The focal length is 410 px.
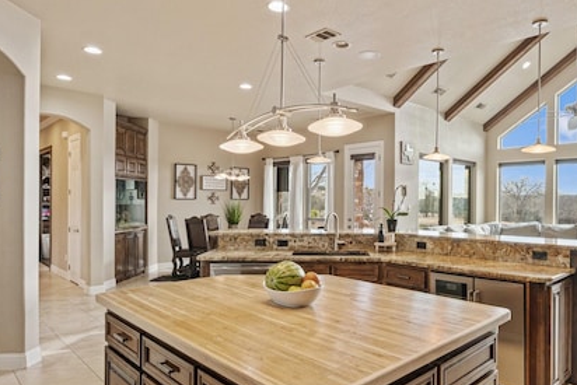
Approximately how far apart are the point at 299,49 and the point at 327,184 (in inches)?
173

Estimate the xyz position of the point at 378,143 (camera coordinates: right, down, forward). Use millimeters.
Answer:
(1643, -871, 7279)

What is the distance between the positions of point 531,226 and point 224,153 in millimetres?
6532

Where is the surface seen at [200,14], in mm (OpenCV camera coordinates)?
(-651, -1378, 3414)

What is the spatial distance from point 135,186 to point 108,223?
1475 millimetres

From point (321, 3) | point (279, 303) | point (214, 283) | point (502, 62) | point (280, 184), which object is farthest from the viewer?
point (280, 184)

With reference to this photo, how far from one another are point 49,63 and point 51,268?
4671mm

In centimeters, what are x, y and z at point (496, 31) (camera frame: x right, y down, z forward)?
(179, -138, 337)

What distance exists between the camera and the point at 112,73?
5.09m

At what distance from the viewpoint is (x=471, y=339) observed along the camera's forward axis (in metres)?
1.38

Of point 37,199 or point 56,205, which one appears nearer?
point 37,199

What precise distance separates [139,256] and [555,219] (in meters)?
8.19

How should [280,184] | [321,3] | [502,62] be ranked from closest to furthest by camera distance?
[321,3] → [502,62] → [280,184]

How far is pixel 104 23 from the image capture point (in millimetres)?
3679

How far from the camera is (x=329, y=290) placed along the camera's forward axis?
213 centimetres

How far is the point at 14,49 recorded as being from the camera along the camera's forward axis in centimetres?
346

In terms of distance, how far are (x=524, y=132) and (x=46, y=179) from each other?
10.0 meters

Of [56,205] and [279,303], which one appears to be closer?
[279,303]

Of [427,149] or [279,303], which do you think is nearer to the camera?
[279,303]

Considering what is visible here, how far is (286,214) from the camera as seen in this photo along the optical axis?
9.05 m

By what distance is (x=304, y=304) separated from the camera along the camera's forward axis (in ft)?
5.81

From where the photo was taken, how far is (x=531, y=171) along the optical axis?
8537 millimetres

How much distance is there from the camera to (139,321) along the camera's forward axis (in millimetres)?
1678
